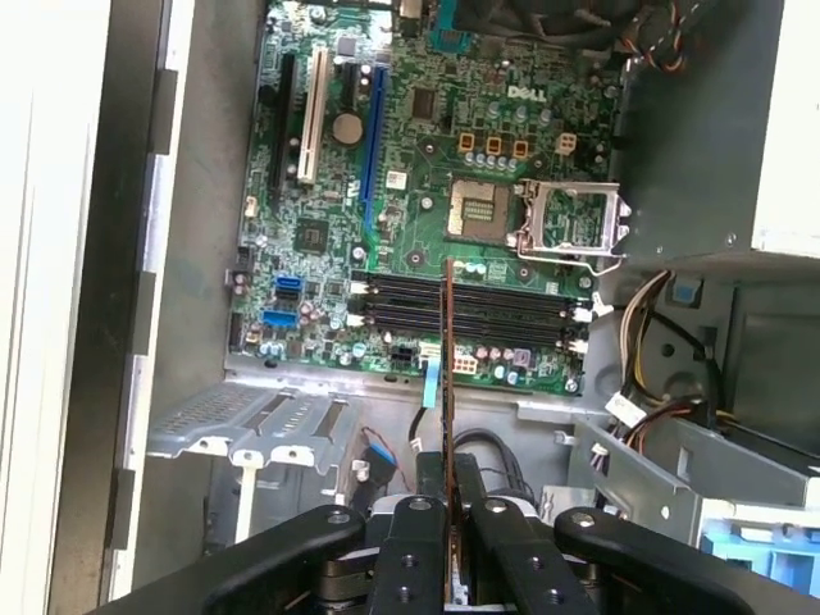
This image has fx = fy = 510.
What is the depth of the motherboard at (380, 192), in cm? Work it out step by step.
Physical size ≈ 24.3 cm
Edge pixels: (249, 173), (605, 225)
Apparent size = sqrt((605 - 249)^2 + (225 - 173)^2) = 360 px
Distance from the camera = focal length * physical size / apparent size = 510 * 24.3 / 360 = 34.4 cm
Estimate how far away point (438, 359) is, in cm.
33.4
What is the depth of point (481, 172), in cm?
34.6
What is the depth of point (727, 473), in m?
0.26
